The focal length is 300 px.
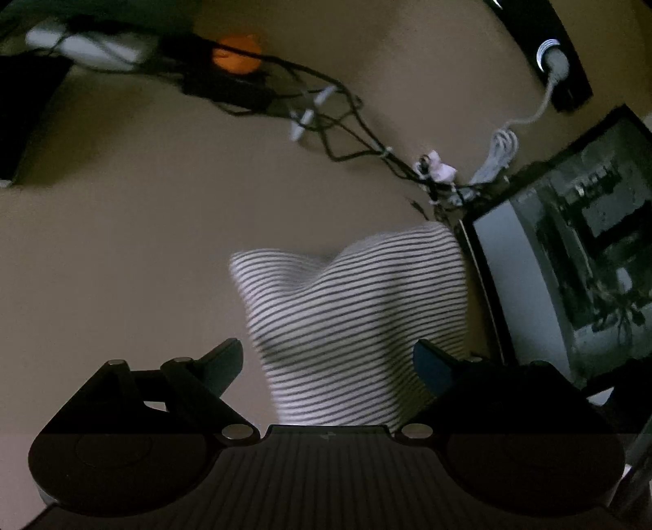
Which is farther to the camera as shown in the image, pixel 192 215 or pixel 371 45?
pixel 371 45

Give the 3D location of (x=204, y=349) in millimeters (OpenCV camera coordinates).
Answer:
(-76, 50, 178)

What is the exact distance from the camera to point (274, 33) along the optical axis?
27.8 cm

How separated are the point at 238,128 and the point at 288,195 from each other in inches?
3.75

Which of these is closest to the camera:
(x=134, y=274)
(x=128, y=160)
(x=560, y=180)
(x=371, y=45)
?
(x=134, y=274)

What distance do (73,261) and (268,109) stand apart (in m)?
0.28

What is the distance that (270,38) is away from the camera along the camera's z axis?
28.4 centimetres

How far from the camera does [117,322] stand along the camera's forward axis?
0.491 feet

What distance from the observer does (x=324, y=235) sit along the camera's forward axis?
0.29 metres

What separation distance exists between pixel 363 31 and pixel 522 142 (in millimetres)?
330

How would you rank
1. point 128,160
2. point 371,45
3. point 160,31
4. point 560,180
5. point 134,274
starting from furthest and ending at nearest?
1. point 560,180
2. point 371,45
3. point 160,31
4. point 128,160
5. point 134,274

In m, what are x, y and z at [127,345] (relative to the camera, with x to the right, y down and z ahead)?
(-0.116, 0.043, 0.148)

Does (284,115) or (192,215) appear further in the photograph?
(284,115)

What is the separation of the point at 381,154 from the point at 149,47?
337 millimetres

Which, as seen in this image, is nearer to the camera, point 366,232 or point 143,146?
point 143,146

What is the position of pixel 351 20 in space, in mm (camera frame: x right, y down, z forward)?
(30, -291, 270)

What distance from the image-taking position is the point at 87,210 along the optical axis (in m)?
0.16

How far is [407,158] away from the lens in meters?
0.46

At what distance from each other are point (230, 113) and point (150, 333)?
0.803 ft

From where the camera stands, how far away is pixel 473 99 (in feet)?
1.18

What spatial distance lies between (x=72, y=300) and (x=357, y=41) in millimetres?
385

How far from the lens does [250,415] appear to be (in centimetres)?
17.5

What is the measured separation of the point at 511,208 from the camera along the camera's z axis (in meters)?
0.43
